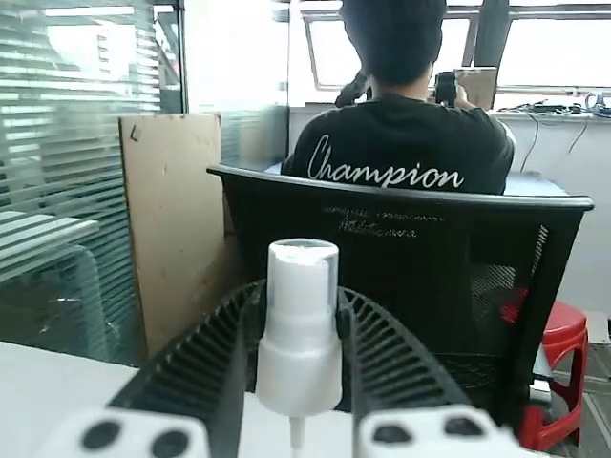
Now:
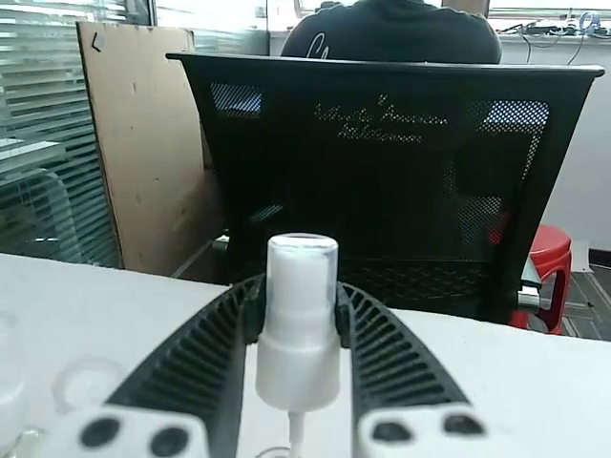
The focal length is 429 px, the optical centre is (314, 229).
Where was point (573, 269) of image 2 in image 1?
[592, 342]
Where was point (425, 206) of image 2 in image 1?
[436, 303]
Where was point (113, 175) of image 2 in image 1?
[141, 251]
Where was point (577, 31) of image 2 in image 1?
[582, 109]
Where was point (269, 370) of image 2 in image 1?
moved
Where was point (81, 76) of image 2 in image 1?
[119, 163]
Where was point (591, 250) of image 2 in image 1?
[609, 321]
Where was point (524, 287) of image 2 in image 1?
[536, 381]
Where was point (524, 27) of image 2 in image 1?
[531, 105]
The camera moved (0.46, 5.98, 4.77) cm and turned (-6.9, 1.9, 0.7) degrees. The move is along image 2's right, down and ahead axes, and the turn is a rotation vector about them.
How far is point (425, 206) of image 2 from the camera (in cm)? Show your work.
Match in image 1: (436, 303)
Lens distortion: small
Corrected for the turn = (436, 303) rotated by (6.9, -1.9, -0.7) degrees = (420, 249)
Disparity in y = 249 - 206 = 43 px
Pixels from centre = 249 - 229 = 20 px
Depth = (focal length * move down - pixels from centre * move ahead) / disparity = (429 * 5.98 - 20 * 4.77) / 43 = (2565.42 - 95.4) / 43 = 2470.02 / 43 = 57.4 cm
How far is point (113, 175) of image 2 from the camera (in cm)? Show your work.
Match in image 1: (141, 251)
Lens distortion: small
Corrected for the turn = (141, 251) rotated by (6.9, -1.9, -0.7) degrees = (124, 201)
Disparity in y = 201 - 175 = 26 px
Pixels from centre = 201 - 229 = -28 px
Depth = (focal length * move down - pixels from centre * move ahead) / disparity = (429 * 5.98 - (-28) * 4.77) / 26 = (2565.42 - (-133.56)) / 26 = 2698.98 / 26 = 103.8 cm
